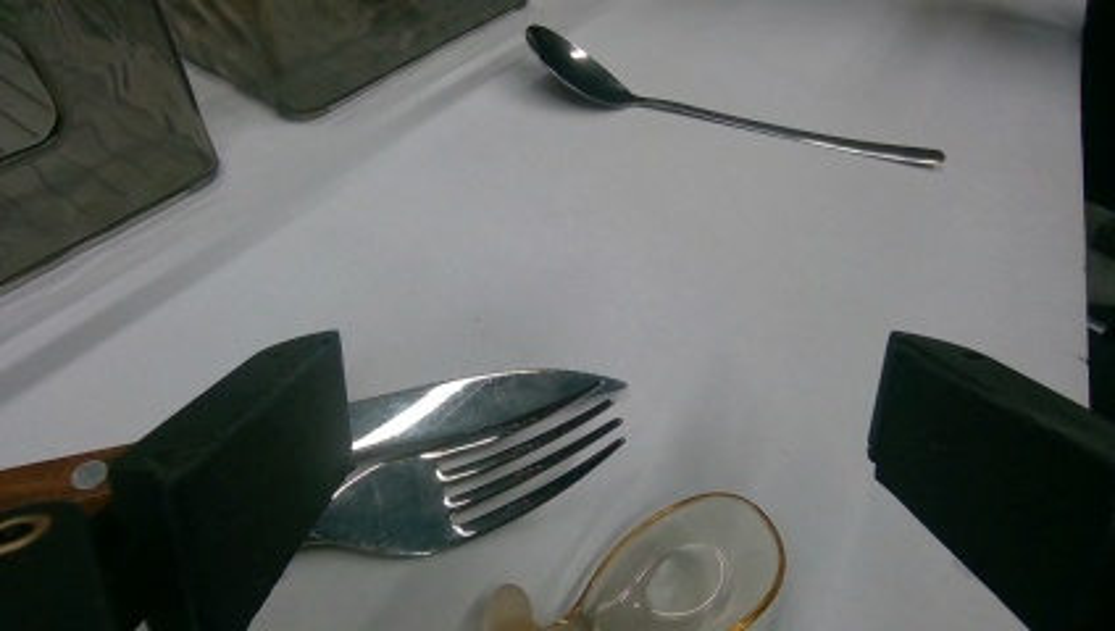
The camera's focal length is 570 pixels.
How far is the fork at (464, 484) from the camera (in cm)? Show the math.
Physical size ≈ 2.1 cm
Edge pixels: (454, 447), (478, 536)
Apparent size = √((478 - 454)² + (536 - 447)²) = 92 px
Depth = focal length × physical size / apparent size = 570 × 2.1 / 92 = 13.0 cm
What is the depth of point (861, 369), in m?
0.169
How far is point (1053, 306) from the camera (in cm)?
19.7
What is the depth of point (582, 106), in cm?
23.7
